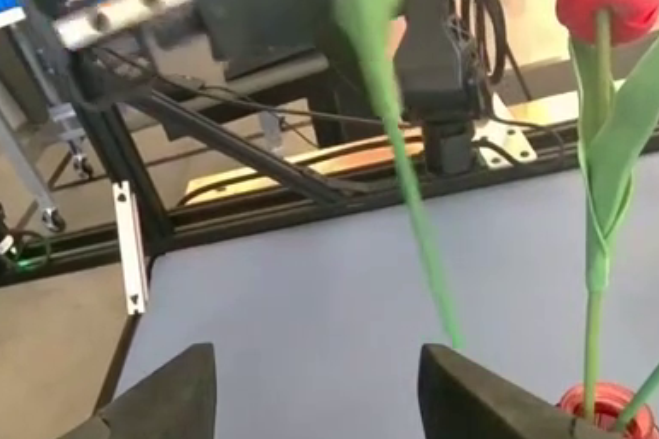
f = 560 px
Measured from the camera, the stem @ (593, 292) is 21.1 centimeters away.
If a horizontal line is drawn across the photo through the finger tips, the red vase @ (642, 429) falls below it.
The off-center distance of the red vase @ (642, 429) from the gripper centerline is 14.3 centimeters right.
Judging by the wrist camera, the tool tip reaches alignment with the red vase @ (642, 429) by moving down.
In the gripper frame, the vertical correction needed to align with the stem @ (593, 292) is 2.4 centimeters down.
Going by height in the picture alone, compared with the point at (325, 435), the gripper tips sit higher.
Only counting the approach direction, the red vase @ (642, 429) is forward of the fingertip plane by 9.6 centimeters.
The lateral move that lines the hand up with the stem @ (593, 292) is 11.3 centimeters right.
